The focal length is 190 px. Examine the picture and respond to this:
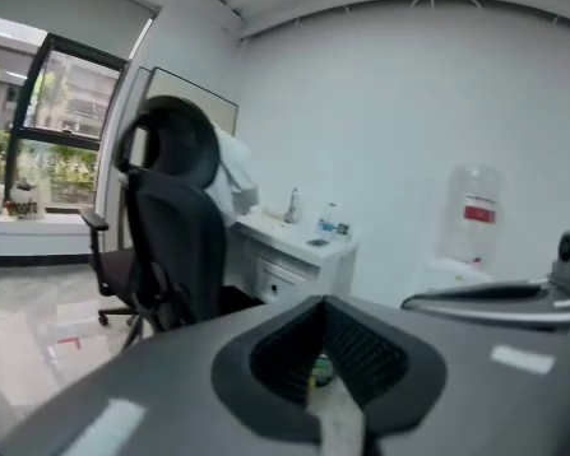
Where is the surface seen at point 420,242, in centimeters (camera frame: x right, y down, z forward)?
(70.8, 9.6, 87.4)

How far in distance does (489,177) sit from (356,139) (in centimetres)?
74.3

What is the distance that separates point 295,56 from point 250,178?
1.35 m

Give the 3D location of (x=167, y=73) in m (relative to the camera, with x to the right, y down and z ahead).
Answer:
(-0.893, -1.066, 1.039)

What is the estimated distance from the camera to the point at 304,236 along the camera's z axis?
3.322 feet

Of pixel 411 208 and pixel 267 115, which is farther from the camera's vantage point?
pixel 267 115

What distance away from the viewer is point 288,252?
0.81 metres

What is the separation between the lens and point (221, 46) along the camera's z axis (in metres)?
1.35

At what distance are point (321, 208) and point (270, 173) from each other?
1.603ft

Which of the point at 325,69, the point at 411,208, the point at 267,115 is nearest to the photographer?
the point at 411,208

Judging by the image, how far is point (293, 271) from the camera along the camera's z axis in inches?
33.07

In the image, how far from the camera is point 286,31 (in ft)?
4.05

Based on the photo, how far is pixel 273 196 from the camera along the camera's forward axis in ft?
4.58

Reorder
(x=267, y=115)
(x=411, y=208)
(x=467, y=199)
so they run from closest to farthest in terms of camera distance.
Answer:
1. (x=467, y=199)
2. (x=411, y=208)
3. (x=267, y=115)

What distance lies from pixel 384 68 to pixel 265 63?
1.09 metres

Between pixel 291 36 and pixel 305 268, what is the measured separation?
189.1cm

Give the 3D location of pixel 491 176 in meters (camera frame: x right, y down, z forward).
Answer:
(0.888, -0.197, 0.532)

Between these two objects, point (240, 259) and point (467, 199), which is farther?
point (240, 259)

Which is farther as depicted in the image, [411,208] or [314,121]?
[314,121]

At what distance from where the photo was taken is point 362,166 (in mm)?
1016

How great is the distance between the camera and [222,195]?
60.8cm

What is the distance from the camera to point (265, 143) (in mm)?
1413

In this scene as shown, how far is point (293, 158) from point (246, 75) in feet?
3.59
